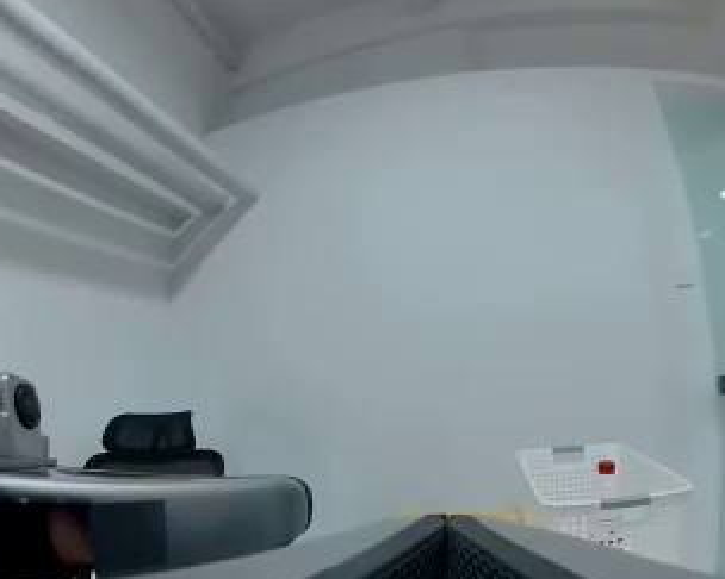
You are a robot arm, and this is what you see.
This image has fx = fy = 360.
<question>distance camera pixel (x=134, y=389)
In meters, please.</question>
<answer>1.557 meters</answer>
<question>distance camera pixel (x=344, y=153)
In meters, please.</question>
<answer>1.600 meters</answer>
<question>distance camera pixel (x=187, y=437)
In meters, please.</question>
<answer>1.140 meters</answer>
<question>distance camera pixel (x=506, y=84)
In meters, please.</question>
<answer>1.436 meters</answer>
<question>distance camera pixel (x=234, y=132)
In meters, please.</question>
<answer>1.845 meters</answer>
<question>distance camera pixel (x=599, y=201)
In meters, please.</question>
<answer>1.206 meters</answer>
